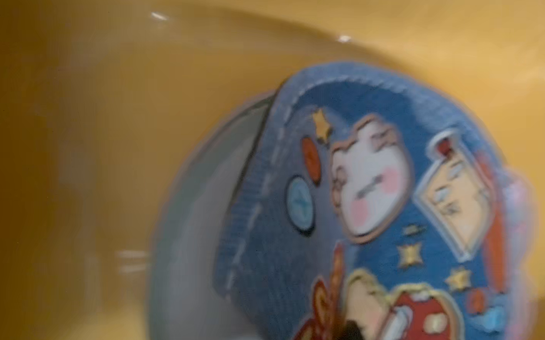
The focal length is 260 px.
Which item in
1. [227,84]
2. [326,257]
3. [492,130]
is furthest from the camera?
[492,130]

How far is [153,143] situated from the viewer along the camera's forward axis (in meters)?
0.12

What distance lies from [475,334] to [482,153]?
3.62 inches

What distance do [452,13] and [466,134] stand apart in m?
0.06

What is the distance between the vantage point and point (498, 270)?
123 millimetres

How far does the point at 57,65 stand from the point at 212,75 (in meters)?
0.05

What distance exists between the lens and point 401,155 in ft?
0.43

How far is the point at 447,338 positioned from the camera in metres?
0.11

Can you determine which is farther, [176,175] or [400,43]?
[400,43]

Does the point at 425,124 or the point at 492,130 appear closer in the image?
the point at 425,124

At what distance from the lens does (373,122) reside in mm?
127

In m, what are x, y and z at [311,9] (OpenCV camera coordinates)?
(0.019, -0.068, 0.120)

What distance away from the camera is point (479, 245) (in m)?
0.12

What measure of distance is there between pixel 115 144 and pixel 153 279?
0.05 meters

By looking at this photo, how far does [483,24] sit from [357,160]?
0.10 metres

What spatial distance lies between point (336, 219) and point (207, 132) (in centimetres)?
6.9

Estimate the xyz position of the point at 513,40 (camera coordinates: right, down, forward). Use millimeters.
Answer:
(148, -75, 144)

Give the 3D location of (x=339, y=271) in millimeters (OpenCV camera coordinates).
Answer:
(29, 41, 106)

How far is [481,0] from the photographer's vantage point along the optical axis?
12.1 cm

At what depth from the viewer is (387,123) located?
5.05 inches

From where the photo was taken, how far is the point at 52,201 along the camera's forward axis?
4.23 inches

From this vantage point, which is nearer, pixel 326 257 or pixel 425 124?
pixel 326 257

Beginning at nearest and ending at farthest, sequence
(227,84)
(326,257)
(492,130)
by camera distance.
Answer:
(326,257)
(227,84)
(492,130)
